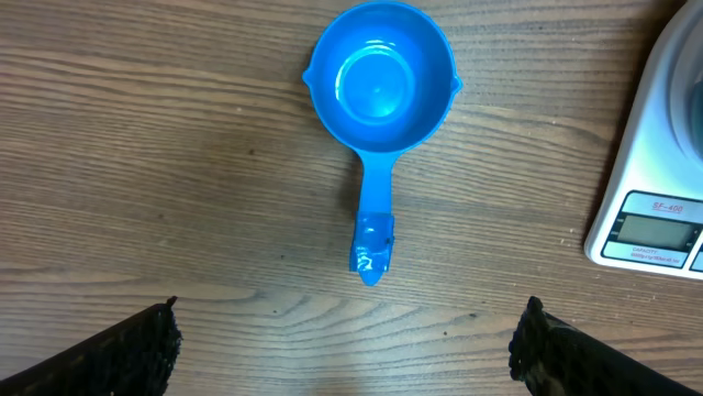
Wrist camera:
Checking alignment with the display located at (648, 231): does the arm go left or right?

right

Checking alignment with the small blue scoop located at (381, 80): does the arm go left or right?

right

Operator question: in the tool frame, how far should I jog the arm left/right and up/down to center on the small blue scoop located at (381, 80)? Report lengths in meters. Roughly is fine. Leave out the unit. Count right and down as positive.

[0.02, -0.04]

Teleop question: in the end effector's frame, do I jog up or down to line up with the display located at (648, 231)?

down

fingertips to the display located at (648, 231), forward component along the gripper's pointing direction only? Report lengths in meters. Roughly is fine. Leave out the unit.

0.16

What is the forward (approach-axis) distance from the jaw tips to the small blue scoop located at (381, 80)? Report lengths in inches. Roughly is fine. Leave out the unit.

7

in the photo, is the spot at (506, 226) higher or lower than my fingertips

higher

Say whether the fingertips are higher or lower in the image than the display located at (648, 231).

lower

